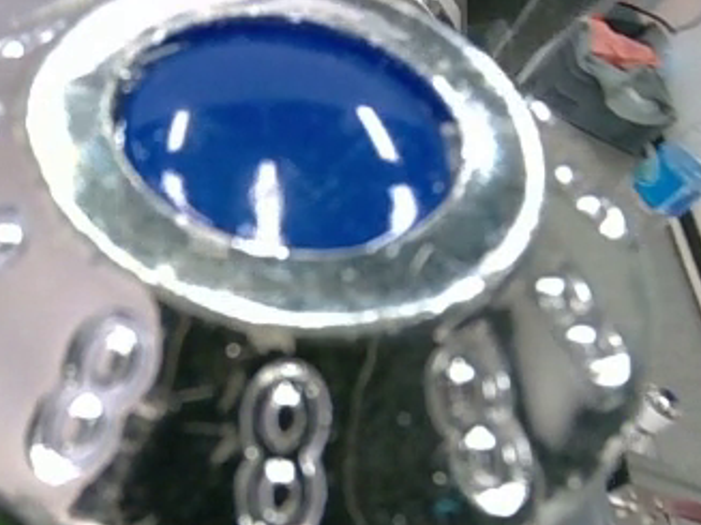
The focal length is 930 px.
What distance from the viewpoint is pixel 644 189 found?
3.253 ft

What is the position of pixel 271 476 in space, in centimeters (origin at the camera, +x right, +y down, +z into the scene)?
(-0.4, 1.0, 4.1)

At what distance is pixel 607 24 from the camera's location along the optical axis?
3.319m

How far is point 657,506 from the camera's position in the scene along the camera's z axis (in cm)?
86.8

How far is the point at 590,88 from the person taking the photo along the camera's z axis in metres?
3.143

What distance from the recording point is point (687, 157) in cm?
97.0

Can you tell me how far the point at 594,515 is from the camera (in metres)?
0.824

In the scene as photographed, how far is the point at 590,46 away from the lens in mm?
3181

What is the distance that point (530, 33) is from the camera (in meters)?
0.203

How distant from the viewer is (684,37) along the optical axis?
11.358 ft
